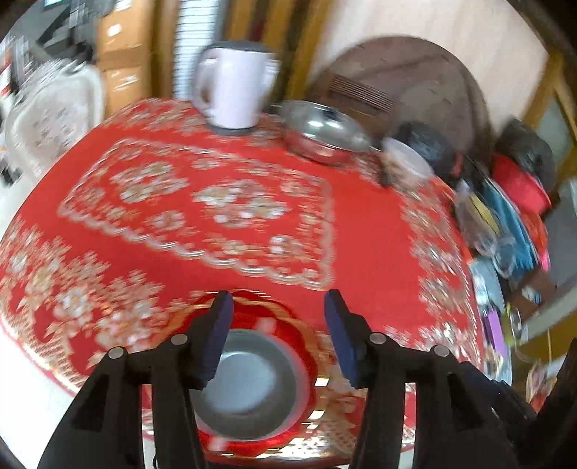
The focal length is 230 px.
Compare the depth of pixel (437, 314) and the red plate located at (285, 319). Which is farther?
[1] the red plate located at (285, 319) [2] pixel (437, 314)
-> 2
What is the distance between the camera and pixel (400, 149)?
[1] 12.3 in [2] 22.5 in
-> 2
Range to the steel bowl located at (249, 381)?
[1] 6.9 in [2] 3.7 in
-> 1
